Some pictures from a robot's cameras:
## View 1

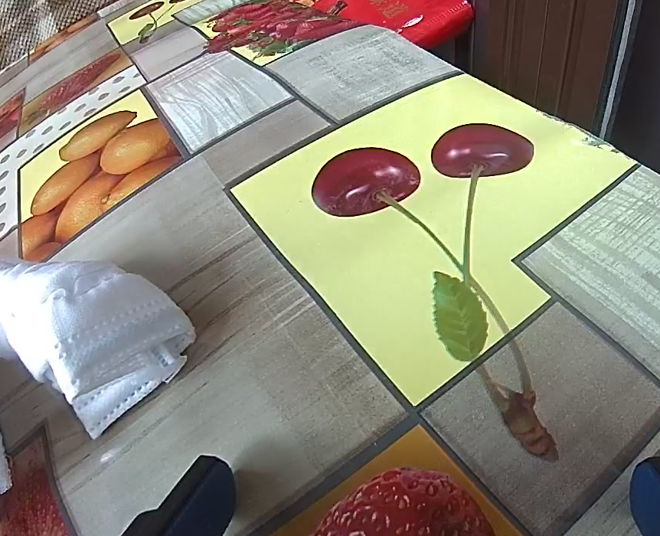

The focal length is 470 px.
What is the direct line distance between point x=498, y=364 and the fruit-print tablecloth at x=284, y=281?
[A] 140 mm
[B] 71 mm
B
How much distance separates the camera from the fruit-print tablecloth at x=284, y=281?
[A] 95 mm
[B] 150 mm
B
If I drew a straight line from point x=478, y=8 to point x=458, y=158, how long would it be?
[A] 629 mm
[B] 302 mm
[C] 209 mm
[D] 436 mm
D
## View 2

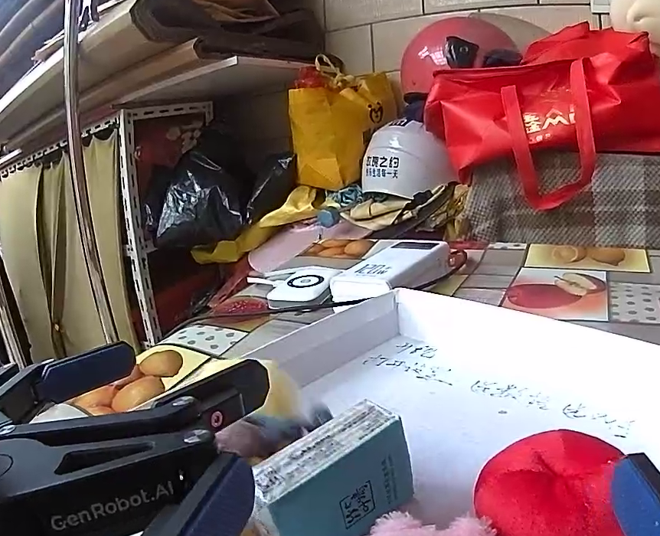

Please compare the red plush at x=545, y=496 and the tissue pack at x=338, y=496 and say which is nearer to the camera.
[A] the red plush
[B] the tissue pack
A
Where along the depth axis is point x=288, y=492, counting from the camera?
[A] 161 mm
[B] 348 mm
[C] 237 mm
A
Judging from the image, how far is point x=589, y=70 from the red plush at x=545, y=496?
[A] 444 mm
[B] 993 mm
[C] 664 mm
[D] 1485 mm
C
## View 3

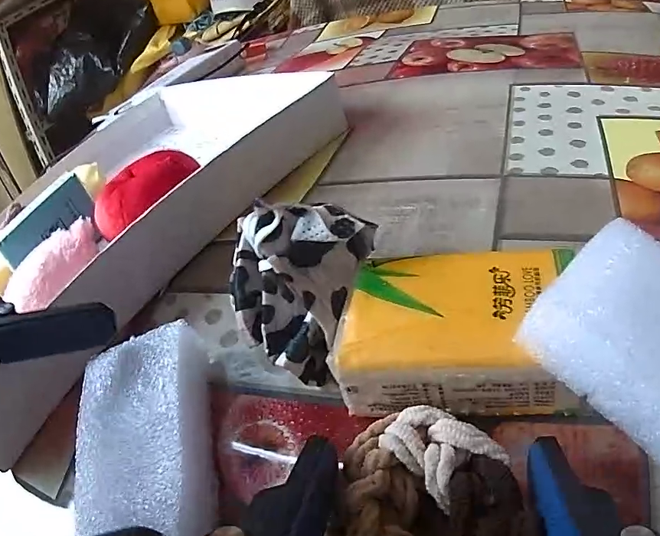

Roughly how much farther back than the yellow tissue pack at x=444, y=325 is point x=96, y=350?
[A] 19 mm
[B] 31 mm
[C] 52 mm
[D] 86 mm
D
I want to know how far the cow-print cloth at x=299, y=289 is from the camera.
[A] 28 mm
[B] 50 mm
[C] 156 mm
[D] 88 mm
C
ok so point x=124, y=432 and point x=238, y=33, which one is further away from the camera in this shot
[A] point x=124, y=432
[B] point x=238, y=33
B
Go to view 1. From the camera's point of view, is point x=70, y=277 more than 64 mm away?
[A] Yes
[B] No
A
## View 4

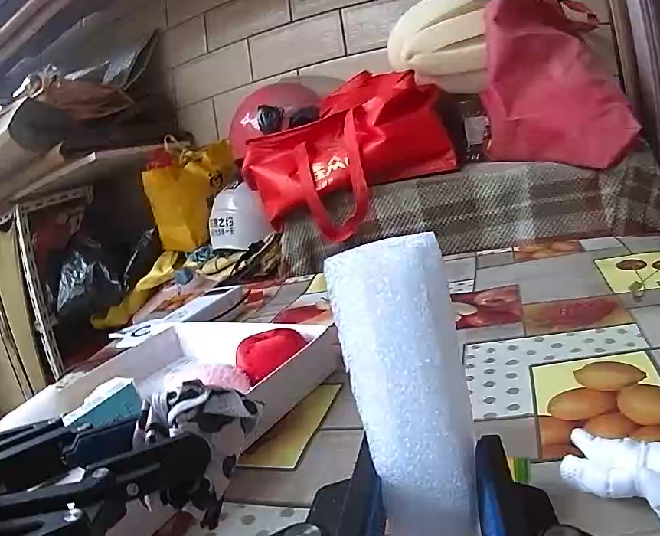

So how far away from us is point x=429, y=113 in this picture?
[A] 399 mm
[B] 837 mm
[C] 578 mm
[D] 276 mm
B
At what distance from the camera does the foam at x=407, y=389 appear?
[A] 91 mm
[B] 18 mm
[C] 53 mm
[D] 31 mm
A
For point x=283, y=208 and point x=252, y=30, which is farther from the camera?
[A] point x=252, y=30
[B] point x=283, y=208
A
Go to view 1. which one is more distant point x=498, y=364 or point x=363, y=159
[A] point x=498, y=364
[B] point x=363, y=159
B
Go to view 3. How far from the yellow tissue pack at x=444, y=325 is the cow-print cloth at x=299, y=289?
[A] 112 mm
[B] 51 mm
B
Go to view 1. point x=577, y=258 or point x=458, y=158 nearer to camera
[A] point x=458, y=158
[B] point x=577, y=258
B
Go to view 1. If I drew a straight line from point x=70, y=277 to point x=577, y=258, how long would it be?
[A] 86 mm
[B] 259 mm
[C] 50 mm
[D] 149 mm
D
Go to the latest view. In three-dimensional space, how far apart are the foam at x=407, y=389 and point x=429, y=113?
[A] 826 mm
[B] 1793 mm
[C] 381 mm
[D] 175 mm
A
